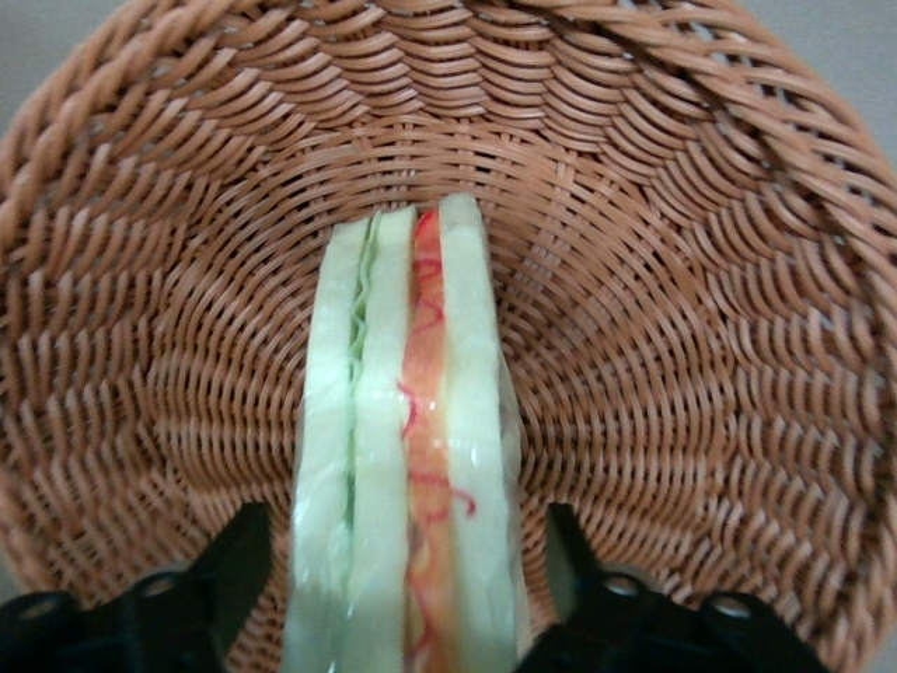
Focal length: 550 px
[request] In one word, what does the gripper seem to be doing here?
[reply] Grasping
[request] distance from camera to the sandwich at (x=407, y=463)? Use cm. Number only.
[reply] 12.4
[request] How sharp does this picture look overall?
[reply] It looks a bit soft and grainy, with the dark parts at the bottom edge blurred.
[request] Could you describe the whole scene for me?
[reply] A wrapped sandwich with pale bread, a frilly green layer and an orange filling with red squiggles sits between two dark gripper fingers. Behind it is a round, brown woven basket that fills most of the view. A bit of plain grey surface shows at the corners.
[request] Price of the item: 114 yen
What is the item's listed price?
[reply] 114 yen
